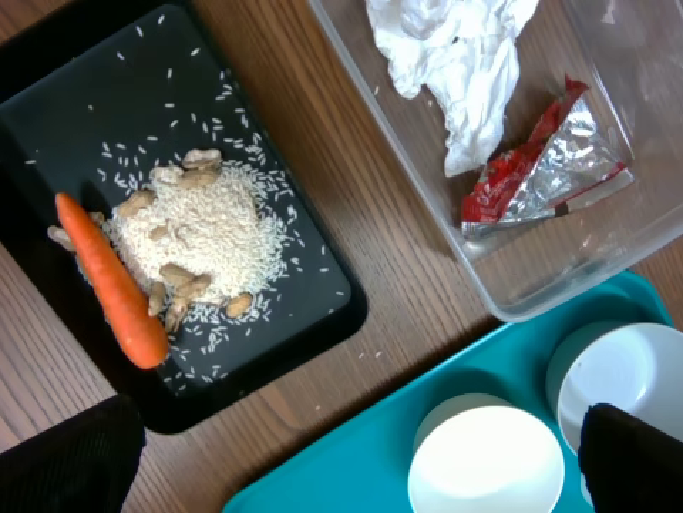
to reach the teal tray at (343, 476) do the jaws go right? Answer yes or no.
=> No.
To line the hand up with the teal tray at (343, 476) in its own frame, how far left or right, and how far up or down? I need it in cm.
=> 1.6 cm left; 26.3 cm down.
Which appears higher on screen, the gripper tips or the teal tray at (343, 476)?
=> The gripper tips.
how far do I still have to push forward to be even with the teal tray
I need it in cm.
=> 19.6 cm.
